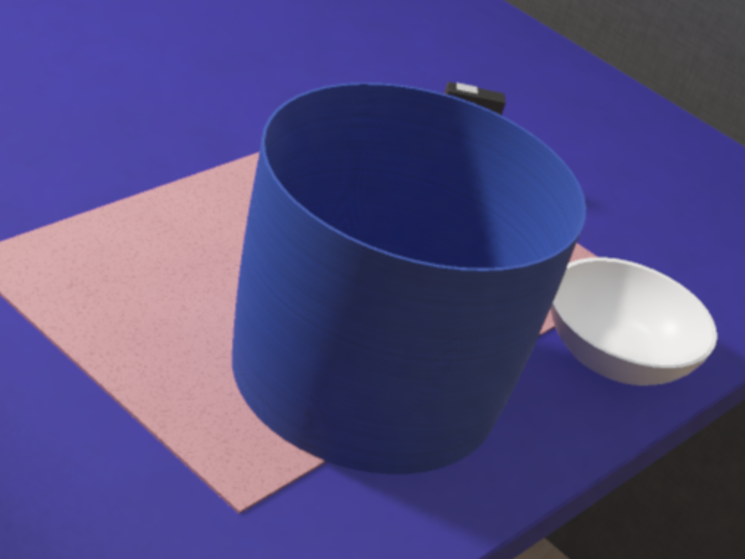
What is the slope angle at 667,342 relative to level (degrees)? 40
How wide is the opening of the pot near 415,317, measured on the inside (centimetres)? 20.0
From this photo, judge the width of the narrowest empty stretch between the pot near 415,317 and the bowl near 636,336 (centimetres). 4.2
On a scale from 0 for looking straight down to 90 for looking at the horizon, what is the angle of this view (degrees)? 55
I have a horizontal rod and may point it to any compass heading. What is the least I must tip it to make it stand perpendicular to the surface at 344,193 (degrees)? 3
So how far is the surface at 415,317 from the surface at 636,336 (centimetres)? 31.1
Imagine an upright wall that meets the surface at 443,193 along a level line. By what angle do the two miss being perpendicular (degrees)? 87
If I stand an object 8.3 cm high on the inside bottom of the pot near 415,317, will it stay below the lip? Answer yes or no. yes
